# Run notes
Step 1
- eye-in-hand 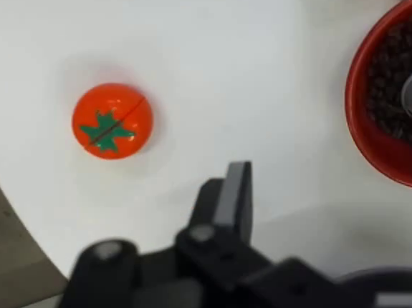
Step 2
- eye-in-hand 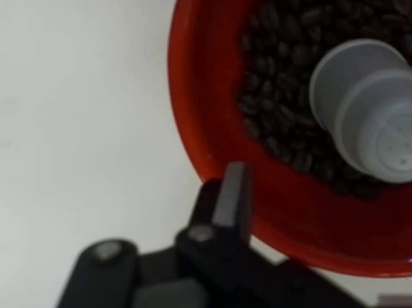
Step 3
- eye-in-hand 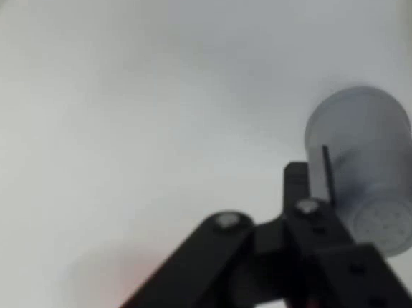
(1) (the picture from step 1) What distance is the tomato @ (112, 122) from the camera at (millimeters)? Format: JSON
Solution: {"value_mm": 404}
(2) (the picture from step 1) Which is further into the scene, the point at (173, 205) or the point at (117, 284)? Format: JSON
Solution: {"value": "point at (173, 205)"}
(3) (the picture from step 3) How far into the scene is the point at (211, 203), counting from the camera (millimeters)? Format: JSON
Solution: {"value_mm": 250}
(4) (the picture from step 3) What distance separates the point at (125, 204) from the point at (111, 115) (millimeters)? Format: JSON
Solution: {"value_mm": 44}
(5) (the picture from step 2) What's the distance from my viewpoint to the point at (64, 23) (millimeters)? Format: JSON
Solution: {"value_mm": 243}
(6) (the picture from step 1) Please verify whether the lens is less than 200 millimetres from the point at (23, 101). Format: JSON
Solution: {"value": false}
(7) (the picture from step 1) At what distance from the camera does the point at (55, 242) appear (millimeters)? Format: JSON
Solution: {"value_mm": 514}
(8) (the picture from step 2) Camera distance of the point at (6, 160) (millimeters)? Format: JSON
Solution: {"value_mm": 273}
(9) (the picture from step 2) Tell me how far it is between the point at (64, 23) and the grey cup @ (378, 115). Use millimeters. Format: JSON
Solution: {"value_mm": 149}
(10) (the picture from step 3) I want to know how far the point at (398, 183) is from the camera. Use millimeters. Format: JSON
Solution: {"value_mm": 154}
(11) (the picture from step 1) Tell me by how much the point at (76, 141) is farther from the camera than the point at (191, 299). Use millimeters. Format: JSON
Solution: {"value_mm": 345}
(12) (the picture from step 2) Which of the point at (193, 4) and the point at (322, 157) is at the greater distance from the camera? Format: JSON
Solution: {"value": "point at (322, 157)"}
